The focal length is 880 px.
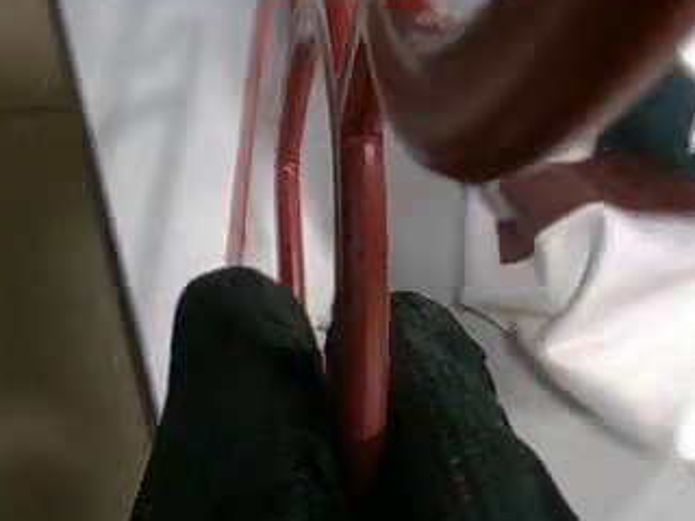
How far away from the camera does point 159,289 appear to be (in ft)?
0.740

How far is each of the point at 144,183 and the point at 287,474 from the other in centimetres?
18.5

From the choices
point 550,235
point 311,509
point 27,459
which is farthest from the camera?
point 27,459

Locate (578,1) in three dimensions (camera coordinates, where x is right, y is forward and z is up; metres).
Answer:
(0.017, 0.068, 0.020)

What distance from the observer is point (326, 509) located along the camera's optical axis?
62 millimetres

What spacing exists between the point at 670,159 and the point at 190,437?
15.4 cm

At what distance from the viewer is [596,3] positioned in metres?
0.068

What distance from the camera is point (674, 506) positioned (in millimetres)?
246

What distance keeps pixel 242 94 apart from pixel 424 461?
206 mm

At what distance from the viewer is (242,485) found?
0.060m

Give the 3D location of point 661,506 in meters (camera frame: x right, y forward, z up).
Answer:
(0.083, 0.245, -0.066)

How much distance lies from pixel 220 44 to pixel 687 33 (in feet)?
0.684

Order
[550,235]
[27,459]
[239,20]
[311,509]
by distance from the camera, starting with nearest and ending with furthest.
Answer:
[311,509] < [550,235] < [239,20] < [27,459]

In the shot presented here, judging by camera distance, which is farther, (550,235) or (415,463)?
(550,235)

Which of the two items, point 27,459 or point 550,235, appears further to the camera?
point 27,459

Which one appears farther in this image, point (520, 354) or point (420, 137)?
point (520, 354)

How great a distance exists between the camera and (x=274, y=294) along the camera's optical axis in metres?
0.084

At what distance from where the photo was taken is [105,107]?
0.241 meters

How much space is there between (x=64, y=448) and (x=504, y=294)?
743 mm

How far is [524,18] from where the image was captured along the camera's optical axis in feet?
0.229

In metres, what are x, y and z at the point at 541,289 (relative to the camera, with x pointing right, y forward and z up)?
(0.043, 0.201, -0.007)

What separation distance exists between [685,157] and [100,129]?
14.7 centimetres

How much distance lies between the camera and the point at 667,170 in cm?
19.3
